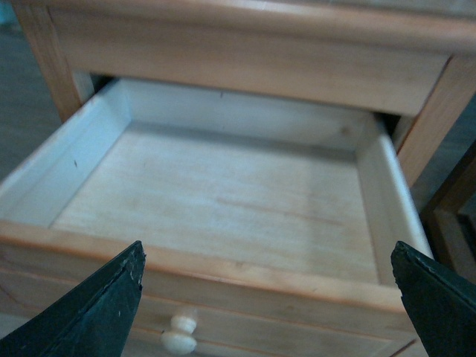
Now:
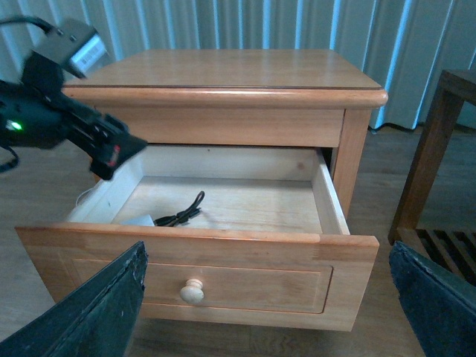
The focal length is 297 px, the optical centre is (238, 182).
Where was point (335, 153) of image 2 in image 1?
[407, 122]
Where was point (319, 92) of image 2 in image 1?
[419, 21]
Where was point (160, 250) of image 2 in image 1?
hidden
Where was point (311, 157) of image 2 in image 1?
[363, 120]
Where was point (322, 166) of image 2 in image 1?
[384, 140]
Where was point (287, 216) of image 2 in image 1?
[321, 202]
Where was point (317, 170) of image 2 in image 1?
[375, 143]
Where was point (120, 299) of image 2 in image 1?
on the gripper
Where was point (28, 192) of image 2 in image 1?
[9, 117]
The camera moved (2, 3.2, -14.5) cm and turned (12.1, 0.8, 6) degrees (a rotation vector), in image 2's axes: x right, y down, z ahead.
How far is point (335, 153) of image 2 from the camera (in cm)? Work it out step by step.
In image 1: (407, 122)
Lens distortion: small
Without the rotation = (407, 122) rotated by (-12.1, -0.8, -6) degrees = (394, 169)
Disparity in x = 394 - 335 = 59 px
Pixels from centre = 394 - 238 = 156 px
Depth = (focal length · move right - pixels from centre · move ahead) / disparity = (297 · 2 - 156 · (-14.5)) / 59 = (594 - (-2262)) / 59 = 2856 / 59 = 48.4 cm
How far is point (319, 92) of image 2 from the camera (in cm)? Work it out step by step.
In image 1: (419, 21)
Lens distortion: small
Without the rotation = (419, 21) rotated by (-12.1, -0.8, -6) degrees = (385, 80)
Disparity in x = 385 - 319 = 66 px
Pixels from centre = 385 - 238 = 147 px
Depth = (focal length · move right - pixels from centre · move ahead) / disparity = (297 · 2 - 147 · (-14.5)) / 66 = (594 - (-2131.5)) / 66 = 2725.5 / 66 = 41.3 cm
